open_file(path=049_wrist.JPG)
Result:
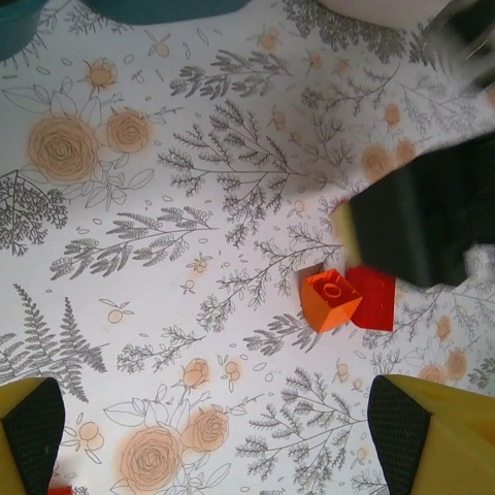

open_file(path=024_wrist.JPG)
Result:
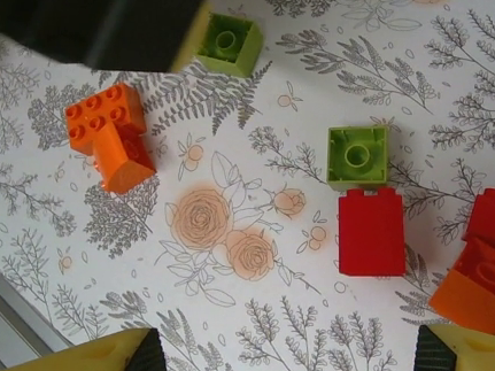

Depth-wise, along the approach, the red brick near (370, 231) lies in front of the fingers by 0.117 meters.
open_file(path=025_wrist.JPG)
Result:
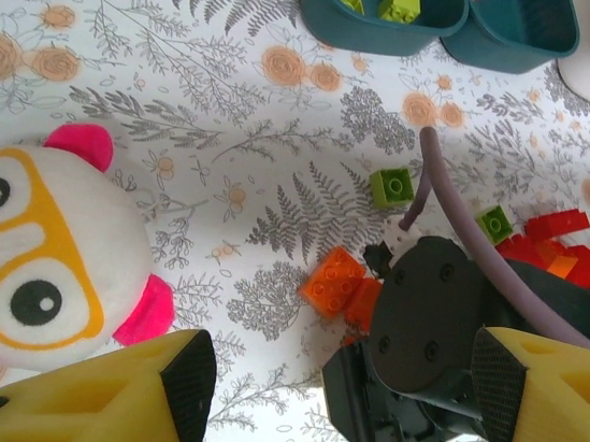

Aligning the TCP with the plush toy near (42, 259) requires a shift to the left.
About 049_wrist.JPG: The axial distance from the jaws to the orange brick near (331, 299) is 0.174 meters.
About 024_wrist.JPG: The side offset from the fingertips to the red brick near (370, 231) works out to 0.041 meters right.
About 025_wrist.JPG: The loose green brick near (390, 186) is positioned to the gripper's right.
